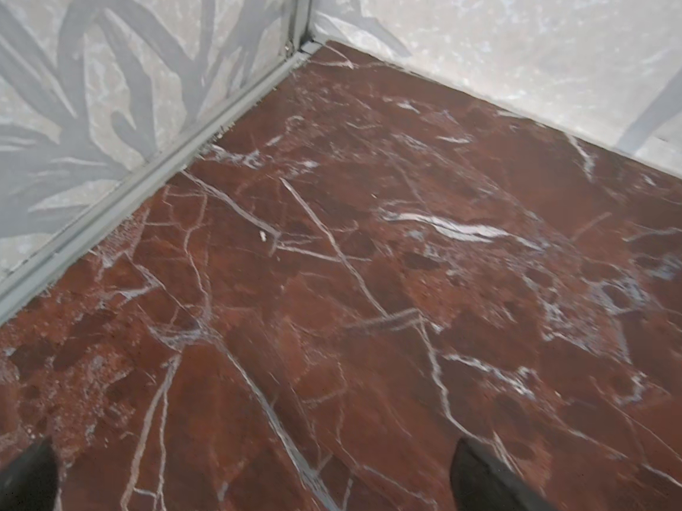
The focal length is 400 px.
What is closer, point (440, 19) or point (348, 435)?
point (348, 435)

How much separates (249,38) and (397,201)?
0.268 meters

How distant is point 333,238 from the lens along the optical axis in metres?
0.322

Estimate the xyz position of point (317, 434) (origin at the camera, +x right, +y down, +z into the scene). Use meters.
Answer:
(-0.016, 0.097, 0.239)

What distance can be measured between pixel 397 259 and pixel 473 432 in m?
0.118

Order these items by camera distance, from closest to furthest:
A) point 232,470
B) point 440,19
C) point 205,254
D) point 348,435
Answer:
point 232,470
point 348,435
point 205,254
point 440,19

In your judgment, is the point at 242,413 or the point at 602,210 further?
the point at 602,210

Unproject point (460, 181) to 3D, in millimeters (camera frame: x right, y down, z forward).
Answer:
(102, -63, 391)

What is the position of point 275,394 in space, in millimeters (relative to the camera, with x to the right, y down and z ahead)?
(-42, 79, 245)

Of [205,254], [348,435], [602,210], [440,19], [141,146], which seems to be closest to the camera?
[348,435]

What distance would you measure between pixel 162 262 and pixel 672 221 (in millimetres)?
431

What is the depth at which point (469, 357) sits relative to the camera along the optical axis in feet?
0.957

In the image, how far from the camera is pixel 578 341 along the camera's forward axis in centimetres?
32.0

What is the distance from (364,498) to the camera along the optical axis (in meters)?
0.228

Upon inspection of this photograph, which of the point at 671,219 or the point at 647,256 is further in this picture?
the point at 671,219

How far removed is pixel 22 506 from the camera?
71 mm

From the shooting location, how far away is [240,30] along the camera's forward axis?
0.431m

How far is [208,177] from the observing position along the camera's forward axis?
328 millimetres

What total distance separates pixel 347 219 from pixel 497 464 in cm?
25.4

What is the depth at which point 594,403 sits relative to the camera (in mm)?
296

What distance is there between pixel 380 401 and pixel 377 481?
1.63 inches

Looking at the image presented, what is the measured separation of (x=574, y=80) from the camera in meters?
0.471

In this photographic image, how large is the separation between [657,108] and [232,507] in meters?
0.509
